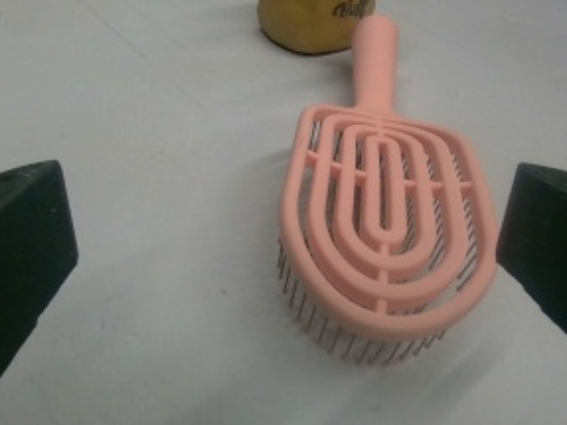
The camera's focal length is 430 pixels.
Of point <317, 297> and point <85, 210>, the more remote from the camera is point <85, 210>.
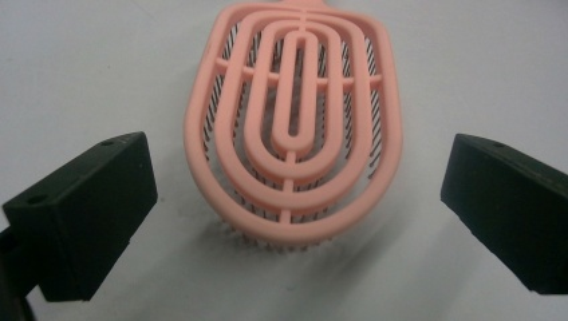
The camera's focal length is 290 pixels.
Of point <488, 130> and point <499, 296>, the more remote from the camera is point <488, 130>.
